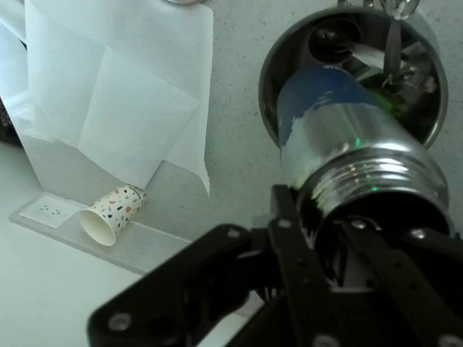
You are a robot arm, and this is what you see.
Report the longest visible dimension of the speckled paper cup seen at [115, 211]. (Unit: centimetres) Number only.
12
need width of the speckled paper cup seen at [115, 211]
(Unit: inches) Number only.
3
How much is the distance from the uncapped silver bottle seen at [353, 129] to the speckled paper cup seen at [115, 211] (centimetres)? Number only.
56
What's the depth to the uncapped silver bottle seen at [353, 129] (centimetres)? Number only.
16
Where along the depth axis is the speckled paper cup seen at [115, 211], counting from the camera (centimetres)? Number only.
65
